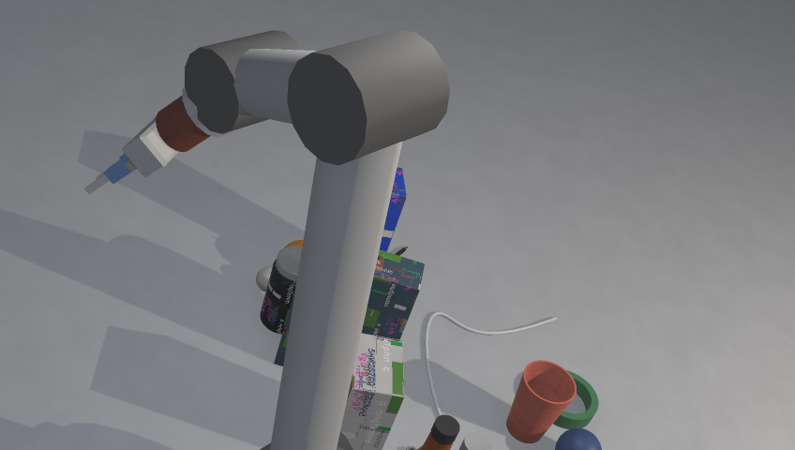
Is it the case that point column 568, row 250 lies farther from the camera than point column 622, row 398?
Yes
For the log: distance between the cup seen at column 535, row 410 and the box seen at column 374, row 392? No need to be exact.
Approximately 0.3 m
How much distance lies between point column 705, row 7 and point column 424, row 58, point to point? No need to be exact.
Approximately 2.3 m
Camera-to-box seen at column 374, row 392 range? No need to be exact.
Approximately 1.2 m
